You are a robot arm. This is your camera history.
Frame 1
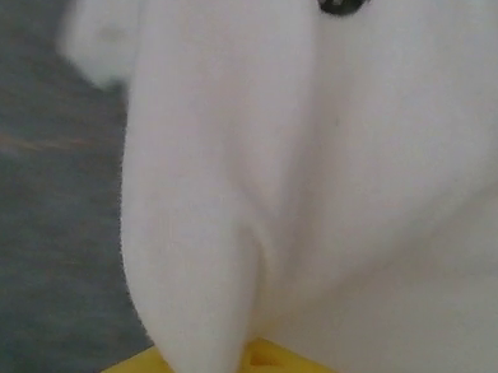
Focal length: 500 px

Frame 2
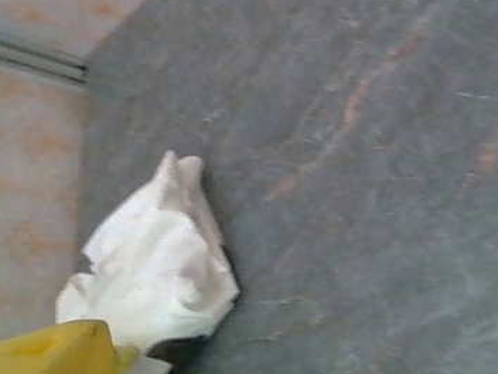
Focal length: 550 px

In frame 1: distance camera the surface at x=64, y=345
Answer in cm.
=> 27.1 centimetres
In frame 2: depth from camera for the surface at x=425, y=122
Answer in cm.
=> 32.6 centimetres
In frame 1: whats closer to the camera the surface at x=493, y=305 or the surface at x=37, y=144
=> the surface at x=493, y=305
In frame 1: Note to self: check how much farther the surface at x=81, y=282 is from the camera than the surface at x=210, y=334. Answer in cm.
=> 20.0 centimetres
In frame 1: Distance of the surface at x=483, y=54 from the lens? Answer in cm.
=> 17.3 centimetres
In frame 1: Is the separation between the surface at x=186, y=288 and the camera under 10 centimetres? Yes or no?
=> yes
